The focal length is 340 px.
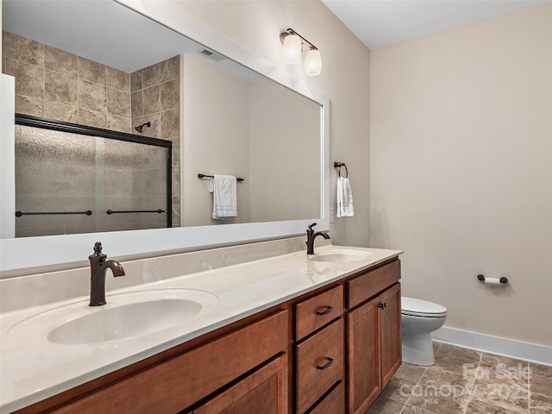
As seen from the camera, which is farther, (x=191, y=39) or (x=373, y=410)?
(x=373, y=410)

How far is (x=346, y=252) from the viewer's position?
84.6 inches

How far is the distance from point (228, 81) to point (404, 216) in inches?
79.7

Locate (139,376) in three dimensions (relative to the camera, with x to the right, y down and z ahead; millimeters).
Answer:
(-273, 338, 688)

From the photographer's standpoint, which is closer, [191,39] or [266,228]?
[191,39]

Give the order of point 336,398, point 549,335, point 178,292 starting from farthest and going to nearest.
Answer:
point 549,335 > point 336,398 > point 178,292

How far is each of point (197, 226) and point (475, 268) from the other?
7.53 feet

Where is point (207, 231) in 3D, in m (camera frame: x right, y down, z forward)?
(-0.31, 0.11, 1.54)

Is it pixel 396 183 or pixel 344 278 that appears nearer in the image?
pixel 344 278

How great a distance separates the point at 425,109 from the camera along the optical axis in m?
2.90

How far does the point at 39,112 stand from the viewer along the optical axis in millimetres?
1015

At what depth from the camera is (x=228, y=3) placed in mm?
1672

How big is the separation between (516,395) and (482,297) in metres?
0.79

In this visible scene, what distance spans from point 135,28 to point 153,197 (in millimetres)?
632

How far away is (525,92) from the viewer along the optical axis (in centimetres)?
250

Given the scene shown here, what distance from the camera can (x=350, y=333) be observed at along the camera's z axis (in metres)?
1.51

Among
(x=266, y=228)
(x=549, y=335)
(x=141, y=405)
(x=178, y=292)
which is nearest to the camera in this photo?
(x=141, y=405)

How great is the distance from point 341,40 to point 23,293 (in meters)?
2.59

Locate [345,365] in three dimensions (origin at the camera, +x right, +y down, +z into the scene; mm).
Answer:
(303, 691, 1504)

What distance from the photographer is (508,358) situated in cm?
253

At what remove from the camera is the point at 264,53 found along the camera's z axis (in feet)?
6.29

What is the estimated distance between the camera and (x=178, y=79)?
4.66 feet

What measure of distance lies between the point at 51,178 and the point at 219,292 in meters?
0.62
